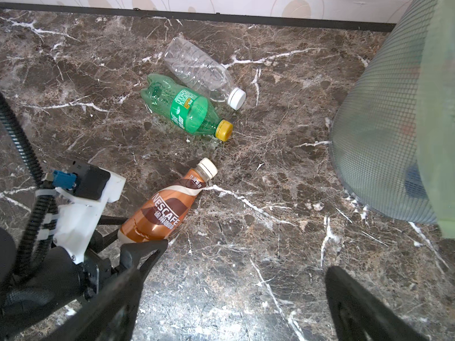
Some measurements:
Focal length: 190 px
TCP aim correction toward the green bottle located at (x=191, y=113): left 0.060 meters; up 0.027 meters
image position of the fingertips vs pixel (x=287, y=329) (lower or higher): higher
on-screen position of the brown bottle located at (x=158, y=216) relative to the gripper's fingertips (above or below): above
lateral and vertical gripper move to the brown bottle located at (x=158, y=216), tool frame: left 0.101 meters; down 0.088 meters
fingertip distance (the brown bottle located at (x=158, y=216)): 0.201 meters
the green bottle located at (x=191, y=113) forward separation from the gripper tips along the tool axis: 0.236 meters
